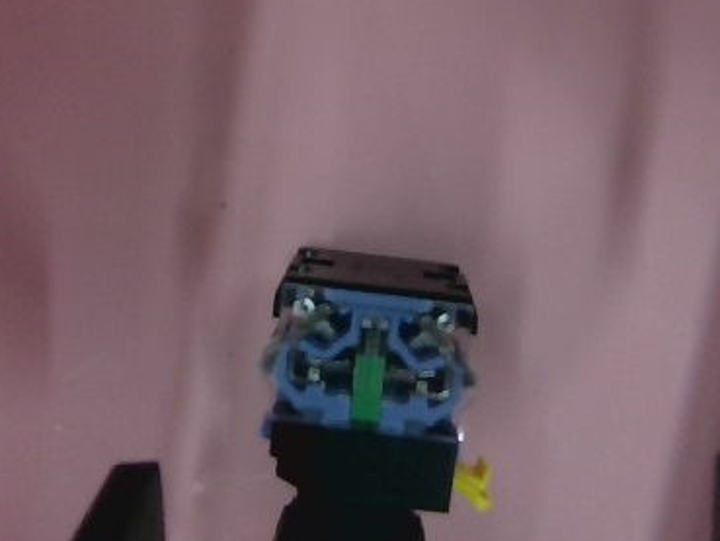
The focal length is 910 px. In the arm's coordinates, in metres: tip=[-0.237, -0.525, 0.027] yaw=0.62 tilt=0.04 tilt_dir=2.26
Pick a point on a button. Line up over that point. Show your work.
Button: at (367, 393)
Going straight down, the gripper lands at: (432, 478)
Offset right in the image ≈ -0.011 m
Offset up in the image ≈ 0.018 m
Image right, in the arm's axes = (cos(yaw), sin(yaw)) = (cos(0.62), sin(0.62)) = (0.814, 0.581)
Image up, in the arm's axes = (-sin(yaw), cos(yaw)) = (-0.581, 0.814)
Move = offset right * image right + offset up * image up = -0.011 * (0.814, 0.581) + 0.018 * (-0.581, 0.814) = (-0.019, 0.008) m
Target = tip + move = (-0.237, -0.525) + (-0.019, 0.008) = (-0.256, -0.517) m
Length of the move = sqrt((-0.019)^2 + 0.008^2) = 0.021 m
Already lined up (within 0.02 m)? 0.021 >= 0.02, so no
